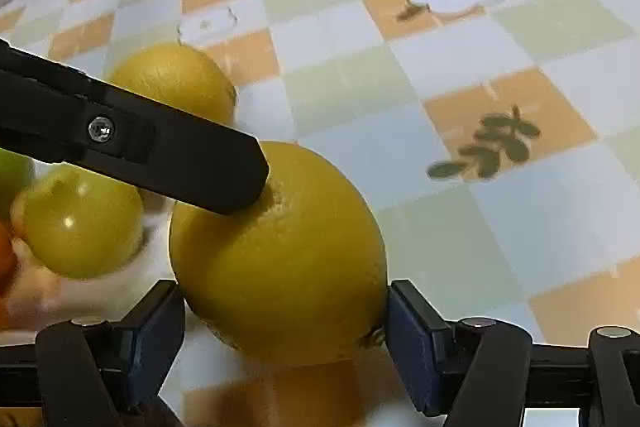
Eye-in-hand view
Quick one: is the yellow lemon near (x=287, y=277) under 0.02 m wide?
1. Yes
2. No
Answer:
2.
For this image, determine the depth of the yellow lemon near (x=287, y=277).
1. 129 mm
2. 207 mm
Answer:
1.
